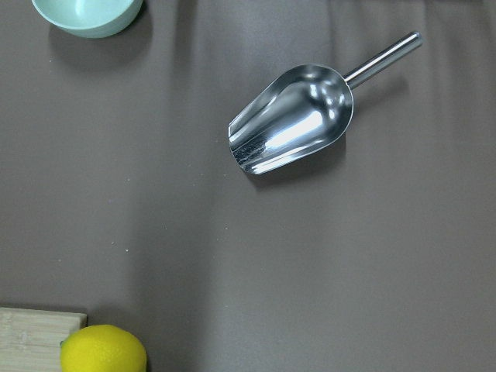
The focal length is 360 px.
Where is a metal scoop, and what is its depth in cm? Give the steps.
Pixel: (302, 112)
Edges: (313, 64), (343, 133)
Size in pixels = √((343 − 313)² + (133 − 64)²) = 75 px
Actual size ≈ 8.4 cm
Depth = focal length × actual size / size in pixels = 360 × 8.4 / 75 = 40.3 cm
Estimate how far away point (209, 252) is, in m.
0.411
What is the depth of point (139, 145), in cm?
43.4
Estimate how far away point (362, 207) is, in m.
0.413
